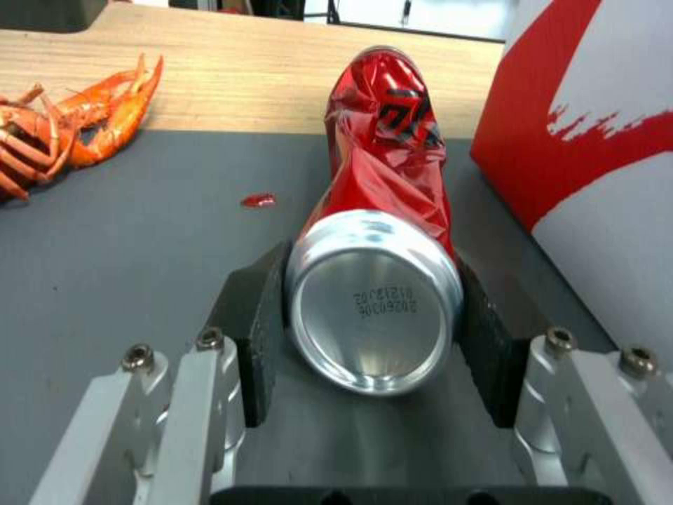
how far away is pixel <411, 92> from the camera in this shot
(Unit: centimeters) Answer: I'd estimate 16.1 cm.
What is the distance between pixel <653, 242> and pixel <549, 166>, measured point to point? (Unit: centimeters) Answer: The distance is about 5.3 cm.
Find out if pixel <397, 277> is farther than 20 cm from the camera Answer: no
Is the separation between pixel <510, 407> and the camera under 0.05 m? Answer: no
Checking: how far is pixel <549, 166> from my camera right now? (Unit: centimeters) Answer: Maybe 16.3 cm.
